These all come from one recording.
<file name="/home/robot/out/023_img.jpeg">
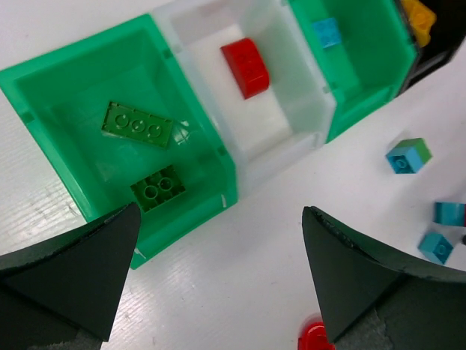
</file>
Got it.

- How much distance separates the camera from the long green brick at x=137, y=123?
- Approx. 0.291 metres
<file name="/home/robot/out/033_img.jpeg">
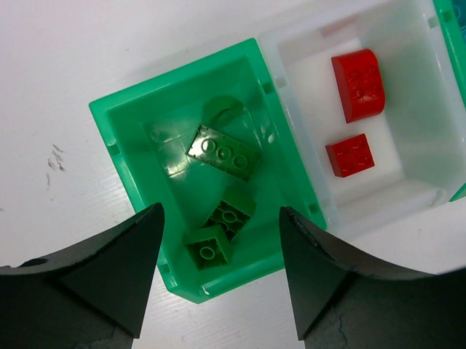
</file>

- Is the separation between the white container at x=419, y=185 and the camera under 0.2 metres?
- No
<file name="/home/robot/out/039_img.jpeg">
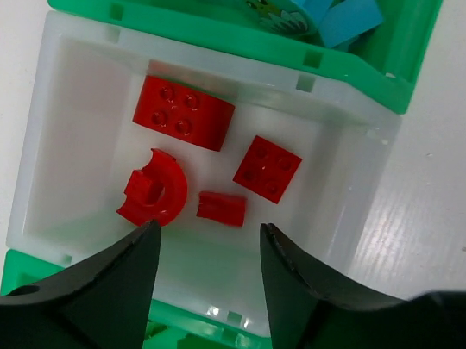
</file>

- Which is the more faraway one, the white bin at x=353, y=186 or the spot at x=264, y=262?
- The white bin at x=353, y=186
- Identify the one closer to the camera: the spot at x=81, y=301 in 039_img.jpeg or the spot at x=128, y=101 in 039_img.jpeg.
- The spot at x=81, y=301 in 039_img.jpeg
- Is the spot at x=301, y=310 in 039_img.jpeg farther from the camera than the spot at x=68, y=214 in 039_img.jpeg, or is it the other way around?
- The spot at x=68, y=214 in 039_img.jpeg
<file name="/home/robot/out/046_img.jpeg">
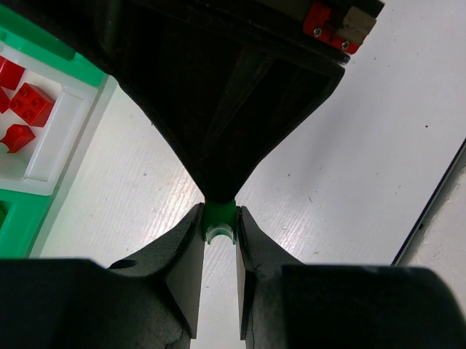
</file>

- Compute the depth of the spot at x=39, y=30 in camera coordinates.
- Approx. 0.252 metres
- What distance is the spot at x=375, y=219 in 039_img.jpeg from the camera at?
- Approx. 0.220 metres
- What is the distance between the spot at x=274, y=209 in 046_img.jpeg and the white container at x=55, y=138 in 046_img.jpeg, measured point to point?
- Approx. 0.229 metres
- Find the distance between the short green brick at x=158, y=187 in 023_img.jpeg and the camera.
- Approx. 0.286 metres
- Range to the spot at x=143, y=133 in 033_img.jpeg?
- Approx. 0.256 metres
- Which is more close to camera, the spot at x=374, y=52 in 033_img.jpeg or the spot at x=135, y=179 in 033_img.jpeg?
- The spot at x=135, y=179 in 033_img.jpeg
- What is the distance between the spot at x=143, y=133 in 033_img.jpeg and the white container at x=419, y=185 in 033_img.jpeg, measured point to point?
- Approx. 0.251 metres
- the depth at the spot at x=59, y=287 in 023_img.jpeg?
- Approx. 0.081 metres
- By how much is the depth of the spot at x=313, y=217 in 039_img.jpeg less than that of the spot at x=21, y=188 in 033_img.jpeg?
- 0.049 metres
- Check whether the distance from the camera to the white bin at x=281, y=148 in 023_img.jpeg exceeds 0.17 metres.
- Yes
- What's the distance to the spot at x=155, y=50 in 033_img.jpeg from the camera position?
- Approx. 0.260 metres
